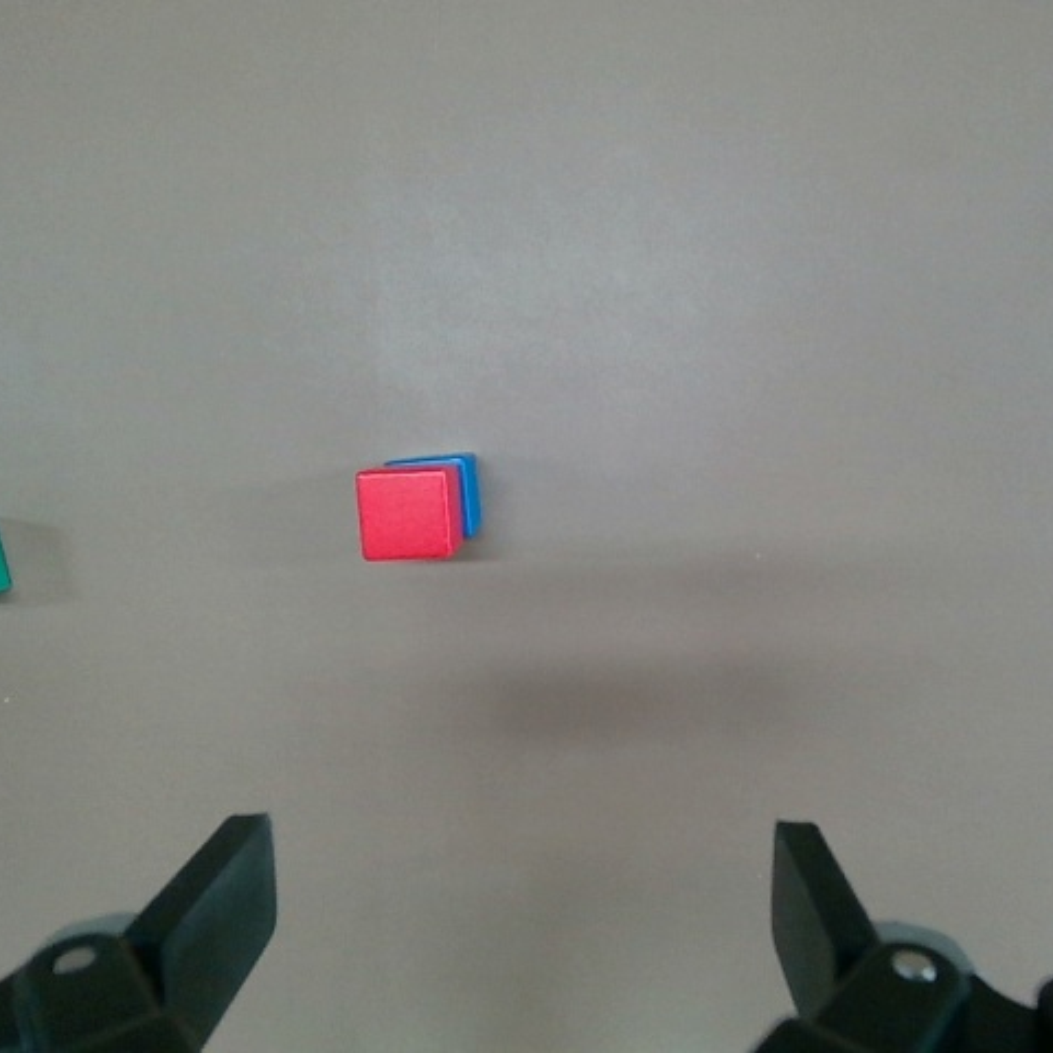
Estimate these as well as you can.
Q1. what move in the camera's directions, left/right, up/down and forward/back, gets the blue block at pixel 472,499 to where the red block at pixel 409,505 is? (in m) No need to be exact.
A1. 0.02 m to the left, 0.01 m down, 0.07 m back.

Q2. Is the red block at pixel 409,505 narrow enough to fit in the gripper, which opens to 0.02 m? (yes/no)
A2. No.

